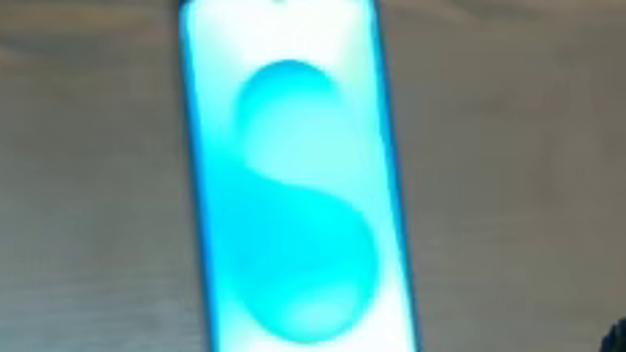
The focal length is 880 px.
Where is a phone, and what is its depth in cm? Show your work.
Position in the image: (307, 288)
Edges: (198, 209), (400, 187)
Size in pixels = sqrt((400 - 198)^2 + (209 - 187)^2) = 203 px
Actual size: about 7.5 cm
Distance = focal length * actual size / size in pixels = 880 * 7.5 / 203 = 32.5 cm
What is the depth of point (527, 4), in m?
0.35
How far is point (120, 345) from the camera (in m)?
0.31
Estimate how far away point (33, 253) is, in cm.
31.2
